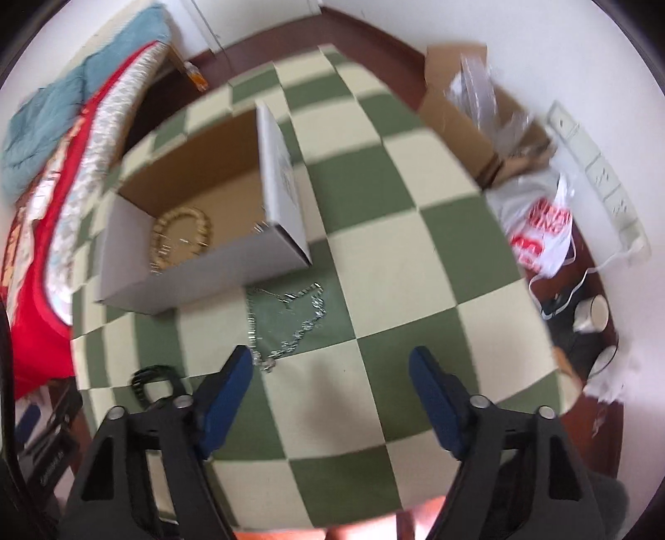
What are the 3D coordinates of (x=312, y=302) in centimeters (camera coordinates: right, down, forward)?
(-1.3, 1.4, 18.2)

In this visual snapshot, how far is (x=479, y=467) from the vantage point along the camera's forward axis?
4.5 centimetres

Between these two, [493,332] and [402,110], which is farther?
[402,110]

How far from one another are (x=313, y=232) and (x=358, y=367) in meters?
0.106

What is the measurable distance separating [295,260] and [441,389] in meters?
0.124

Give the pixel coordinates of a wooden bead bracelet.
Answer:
(179,237)

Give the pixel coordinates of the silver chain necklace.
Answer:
(287,320)

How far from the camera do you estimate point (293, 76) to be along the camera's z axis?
0.259m

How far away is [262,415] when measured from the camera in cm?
16.9

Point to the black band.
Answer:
(152, 376)

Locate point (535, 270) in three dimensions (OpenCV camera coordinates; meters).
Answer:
(0.532, -0.031, 0.510)

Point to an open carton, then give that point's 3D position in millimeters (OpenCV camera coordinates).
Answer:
[482, 125], at (446, -461, 547)

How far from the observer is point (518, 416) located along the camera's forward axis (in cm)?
6.2

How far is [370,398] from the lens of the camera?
0.159 metres

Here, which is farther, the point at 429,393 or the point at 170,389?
the point at 170,389

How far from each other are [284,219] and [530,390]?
8.27 inches

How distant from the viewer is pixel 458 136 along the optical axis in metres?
0.512

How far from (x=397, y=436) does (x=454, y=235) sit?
0.151 meters

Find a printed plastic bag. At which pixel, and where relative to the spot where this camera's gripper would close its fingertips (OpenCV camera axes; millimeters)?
(540, 233), offset (453, -143, 278)

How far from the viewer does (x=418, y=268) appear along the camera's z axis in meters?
0.174

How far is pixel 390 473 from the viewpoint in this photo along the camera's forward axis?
5.59 inches

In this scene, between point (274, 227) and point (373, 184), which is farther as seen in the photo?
point (373, 184)
